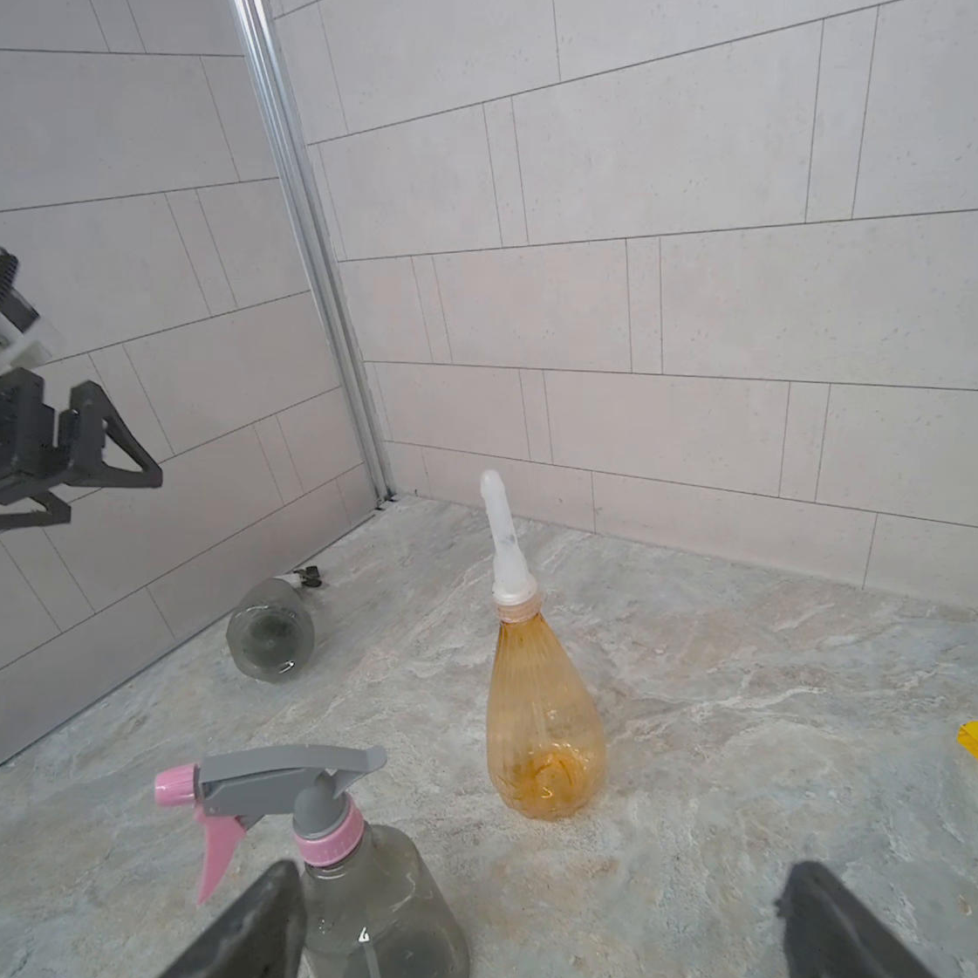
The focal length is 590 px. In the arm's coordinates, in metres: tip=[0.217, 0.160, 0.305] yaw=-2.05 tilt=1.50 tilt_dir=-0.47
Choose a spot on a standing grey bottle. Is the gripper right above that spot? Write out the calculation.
Standing grey bottle: pixel (380, 932)
Where the gripper would land: below the picture
Offset right in the picture ≈ -0.114 m
Offset up in the picture ≈ 0.111 m
Picture right, in the arm's axes = (cos(yaw), sin(yaw)) = (cos(-2.05), sin(-2.05)) = (-0.461, -0.887)
Picture up, in the arm's axes = (-sin(yaw), cos(yaw)) = (0.887, -0.461)
Move = offset right × picture right + offset up × picture up = -0.114 × (-0.461, -0.887) + 0.111 × (0.887, -0.461) = (0.151, 0.050) m
Target = tip + move = (0.217, 0.160) + (0.151, 0.050) = (0.368, 0.210) m
Distance to move = √(0.151² + 0.050²) = 0.159 m
Lined up (within 0.02 m)? 0.159 ≥ 0.02, so no
